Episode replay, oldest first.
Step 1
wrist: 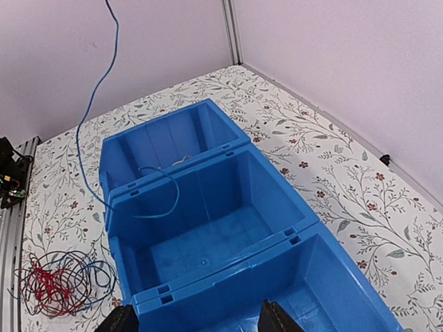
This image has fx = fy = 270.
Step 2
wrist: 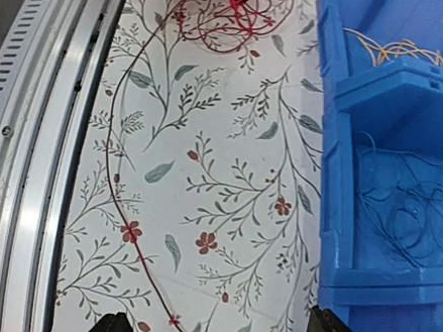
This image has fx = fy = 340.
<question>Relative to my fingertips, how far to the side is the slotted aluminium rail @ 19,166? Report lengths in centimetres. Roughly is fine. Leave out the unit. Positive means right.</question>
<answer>-18</answer>
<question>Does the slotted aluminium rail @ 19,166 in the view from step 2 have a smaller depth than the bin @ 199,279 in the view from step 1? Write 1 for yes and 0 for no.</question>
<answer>0</answer>
